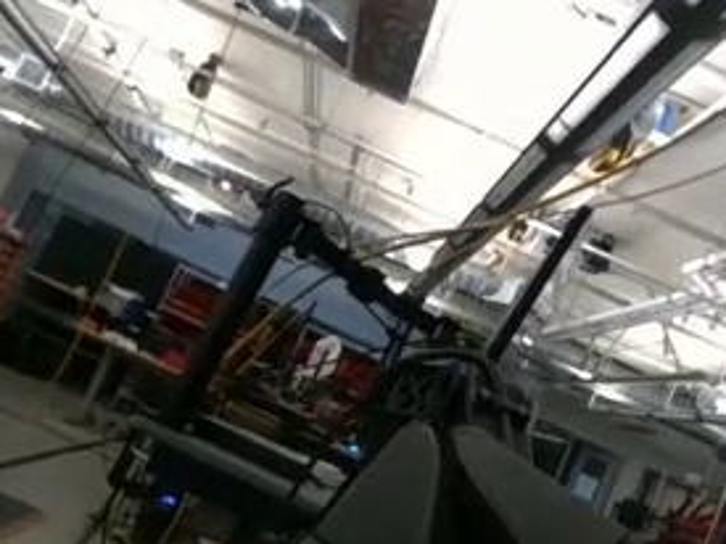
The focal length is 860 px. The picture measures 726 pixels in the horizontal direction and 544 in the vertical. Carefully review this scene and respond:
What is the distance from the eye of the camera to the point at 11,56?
197.11 inches

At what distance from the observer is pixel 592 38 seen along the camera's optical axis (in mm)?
3309

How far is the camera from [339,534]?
0.074m

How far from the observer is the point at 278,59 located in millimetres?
4679

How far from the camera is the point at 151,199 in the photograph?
5.173 meters

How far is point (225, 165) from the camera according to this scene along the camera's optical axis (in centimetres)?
516.0

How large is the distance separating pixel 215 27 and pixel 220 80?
33.6cm

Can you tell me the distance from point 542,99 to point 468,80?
1.203ft

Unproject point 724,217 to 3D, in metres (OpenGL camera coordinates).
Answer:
(1.651, 0.243, -3.910)

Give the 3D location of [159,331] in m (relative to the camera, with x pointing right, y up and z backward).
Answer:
(-1.208, -0.358, -5.078)

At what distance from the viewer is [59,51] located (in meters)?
5.025

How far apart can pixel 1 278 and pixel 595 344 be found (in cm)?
344.4

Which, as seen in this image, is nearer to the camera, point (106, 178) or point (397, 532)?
point (397, 532)

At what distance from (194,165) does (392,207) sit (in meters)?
1.211

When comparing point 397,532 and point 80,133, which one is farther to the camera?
point 80,133

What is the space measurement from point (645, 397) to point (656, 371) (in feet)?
0.534

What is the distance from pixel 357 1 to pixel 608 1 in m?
0.951

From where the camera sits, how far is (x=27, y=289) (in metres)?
4.972

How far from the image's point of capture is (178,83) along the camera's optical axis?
5118mm

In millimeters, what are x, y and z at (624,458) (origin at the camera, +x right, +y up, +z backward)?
(1481, -1060, -4798)
